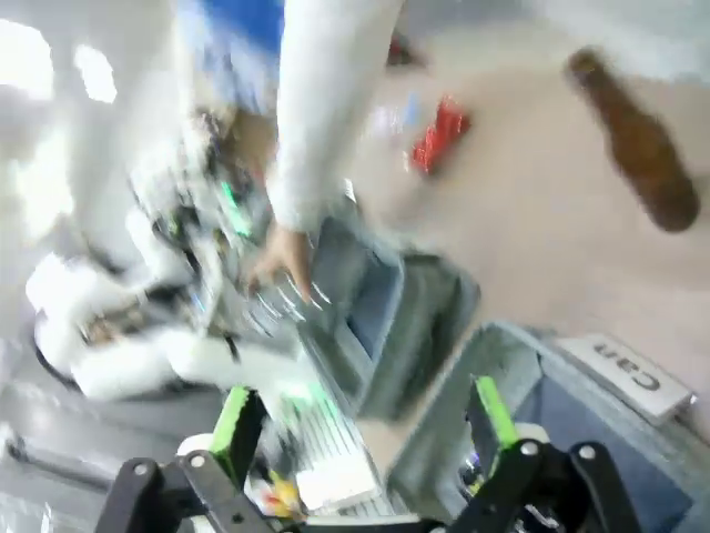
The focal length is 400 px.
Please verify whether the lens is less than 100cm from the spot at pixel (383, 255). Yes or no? yes
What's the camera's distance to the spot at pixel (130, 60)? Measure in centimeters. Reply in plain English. The distance between the lens and the spot at pixel (130, 60) is 376.8cm.
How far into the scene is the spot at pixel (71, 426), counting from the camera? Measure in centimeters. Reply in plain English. From where the picture was taken, the spot at pixel (71, 426) is about 317.9cm away.
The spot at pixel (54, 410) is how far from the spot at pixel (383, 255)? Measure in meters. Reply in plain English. distance from the spot at pixel (383, 255) to the spot at pixel (54, 410) is roughly 4.415m
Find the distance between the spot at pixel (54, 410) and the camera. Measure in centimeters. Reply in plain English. In camera coordinates, the spot at pixel (54, 410) has a depth of 318.1cm.
